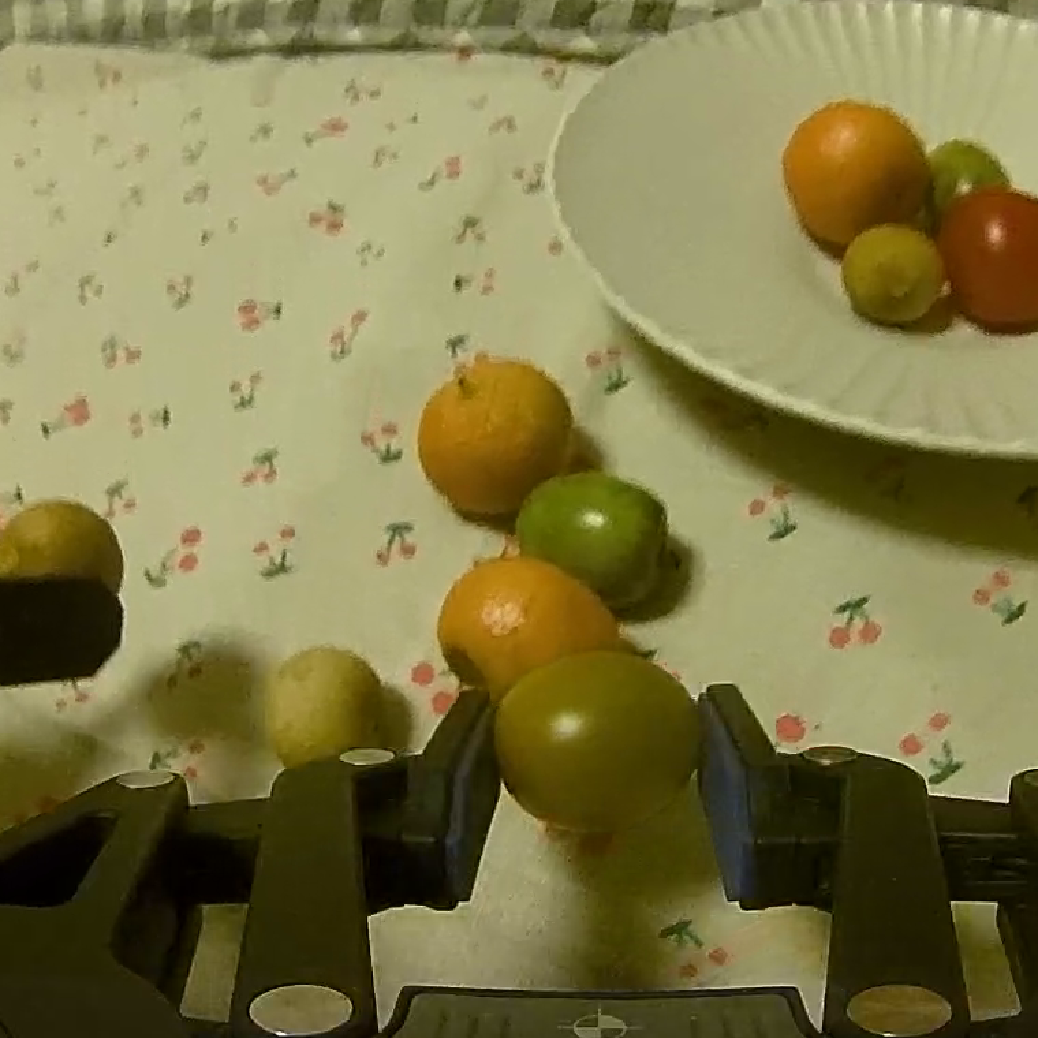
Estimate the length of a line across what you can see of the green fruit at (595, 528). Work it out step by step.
Physical size: about 3.2 cm
Edges: (534, 490), (663, 571)
Size in the image = sqrt((663 - 534)^2 + (571 - 490)^2) = 152 px
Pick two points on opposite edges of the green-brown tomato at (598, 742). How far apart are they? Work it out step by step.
Physical size: about 2.4 cm
Edges: (576, 653), (621, 830)
Size in the image = sqrt((621 - 576)^2 + (830 - 653)^2) = 183 px
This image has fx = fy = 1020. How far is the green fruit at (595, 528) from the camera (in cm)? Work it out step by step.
Depth = focal length * physical size / size in the image = 1020 * 3.2 / 152 = 21.5 cm
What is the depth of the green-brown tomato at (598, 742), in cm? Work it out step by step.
Depth = focal length * physical size / size in the image = 1020 * 2.4 / 183 = 13.4 cm
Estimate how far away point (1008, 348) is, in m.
0.248
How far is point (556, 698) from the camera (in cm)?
12.6
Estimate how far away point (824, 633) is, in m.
0.206
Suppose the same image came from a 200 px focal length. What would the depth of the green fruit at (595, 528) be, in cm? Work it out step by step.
Depth = focal length * physical size / size in the image = 200 * 3.2 / 152 = 4.2 cm
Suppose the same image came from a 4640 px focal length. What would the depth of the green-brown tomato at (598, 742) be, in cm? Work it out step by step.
Depth = focal length * physical size / size in the image = 4640 * 2.4 / 183 = 60.9 cm
